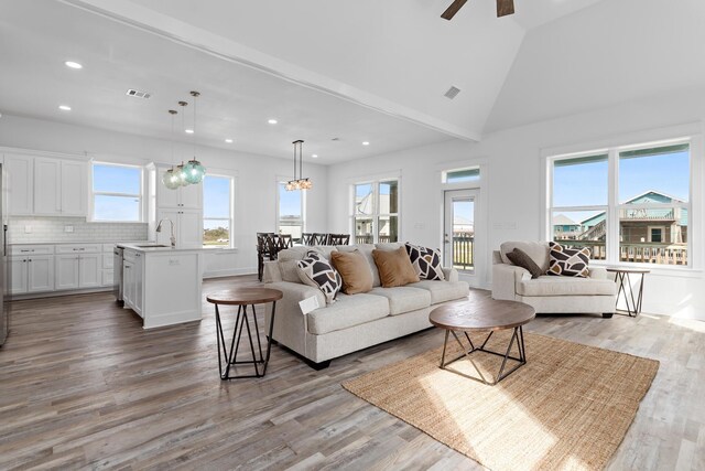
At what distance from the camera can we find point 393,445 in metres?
1.92

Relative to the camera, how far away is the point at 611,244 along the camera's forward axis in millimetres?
5340

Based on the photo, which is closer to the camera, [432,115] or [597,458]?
[597,458]

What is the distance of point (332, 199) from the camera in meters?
10.0

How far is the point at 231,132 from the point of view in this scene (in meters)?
6.86

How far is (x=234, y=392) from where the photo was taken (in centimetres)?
253

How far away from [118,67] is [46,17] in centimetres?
98

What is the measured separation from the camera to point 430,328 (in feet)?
12.9

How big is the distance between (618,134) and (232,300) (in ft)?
18.6

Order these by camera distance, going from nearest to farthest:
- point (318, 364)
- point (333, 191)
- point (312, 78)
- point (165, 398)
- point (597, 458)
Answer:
point (597, 458)
point (165, 398)
point (318, 364)
point (312, 78)
point (333, 191)

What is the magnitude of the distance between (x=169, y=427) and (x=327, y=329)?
123cm

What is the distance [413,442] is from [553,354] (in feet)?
6.37

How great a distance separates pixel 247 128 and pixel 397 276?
4.26m

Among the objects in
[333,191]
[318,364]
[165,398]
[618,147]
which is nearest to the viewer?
[165,398]

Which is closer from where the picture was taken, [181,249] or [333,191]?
[181,249]

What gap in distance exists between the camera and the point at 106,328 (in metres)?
4.09

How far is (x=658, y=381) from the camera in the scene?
2.70 m

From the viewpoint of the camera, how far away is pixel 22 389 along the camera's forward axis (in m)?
2.56

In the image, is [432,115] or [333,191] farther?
[333,191]

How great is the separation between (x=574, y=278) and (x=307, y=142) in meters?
5.41

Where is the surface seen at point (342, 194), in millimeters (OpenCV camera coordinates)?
(-281, -1093, 9750)

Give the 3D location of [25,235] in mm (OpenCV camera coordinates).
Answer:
(-5381, 0, 5988)

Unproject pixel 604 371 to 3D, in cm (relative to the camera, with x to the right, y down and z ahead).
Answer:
(198, 107, 286)
